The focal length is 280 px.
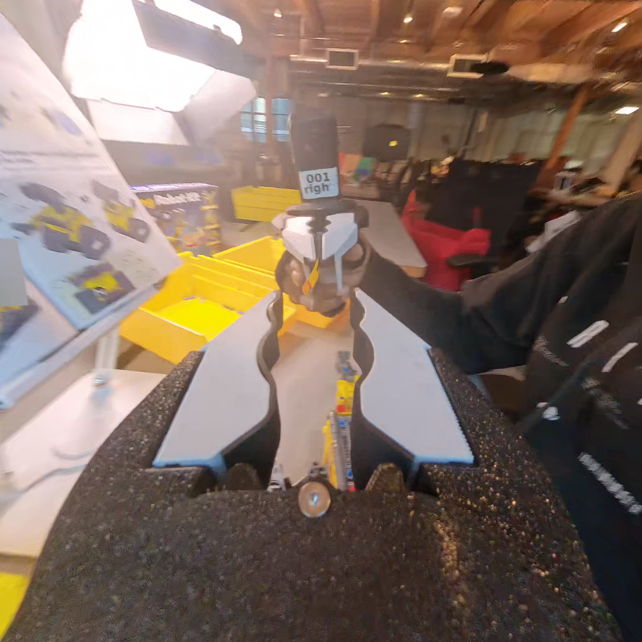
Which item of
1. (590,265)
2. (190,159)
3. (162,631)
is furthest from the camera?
(190,159)

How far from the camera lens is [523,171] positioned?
1146 mm

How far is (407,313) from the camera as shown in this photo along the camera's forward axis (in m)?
0.406

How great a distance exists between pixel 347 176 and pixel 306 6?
10.567ft

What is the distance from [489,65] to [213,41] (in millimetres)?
3983

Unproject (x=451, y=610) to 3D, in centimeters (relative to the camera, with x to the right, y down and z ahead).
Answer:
(1.9, 4.1, 4.0)

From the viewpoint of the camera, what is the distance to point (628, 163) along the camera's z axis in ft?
15.140

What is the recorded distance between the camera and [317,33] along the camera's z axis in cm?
492.5

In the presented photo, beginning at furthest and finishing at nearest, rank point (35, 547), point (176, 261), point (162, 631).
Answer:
point (176, 261) → point (35, 547) → point (162, 631)

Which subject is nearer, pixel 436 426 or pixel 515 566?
pixel 515 566

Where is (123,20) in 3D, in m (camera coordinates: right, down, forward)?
(-0.272, -0.413, 0.386)

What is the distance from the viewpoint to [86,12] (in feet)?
1.182

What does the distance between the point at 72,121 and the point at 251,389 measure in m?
0.418

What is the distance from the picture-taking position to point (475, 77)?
4.886 meters

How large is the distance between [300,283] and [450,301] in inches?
11.17

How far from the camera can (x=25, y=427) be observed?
1.117ft

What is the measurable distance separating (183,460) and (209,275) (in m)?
0.607

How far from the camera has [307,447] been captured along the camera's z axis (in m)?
0.350

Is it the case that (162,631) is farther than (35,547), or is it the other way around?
(35,547)

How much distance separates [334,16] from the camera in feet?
15.257

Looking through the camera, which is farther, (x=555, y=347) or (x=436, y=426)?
(x=555, y=347)

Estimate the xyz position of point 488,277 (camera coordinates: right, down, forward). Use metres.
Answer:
(0.261, -0.069, 0.436)

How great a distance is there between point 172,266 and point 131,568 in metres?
0.387
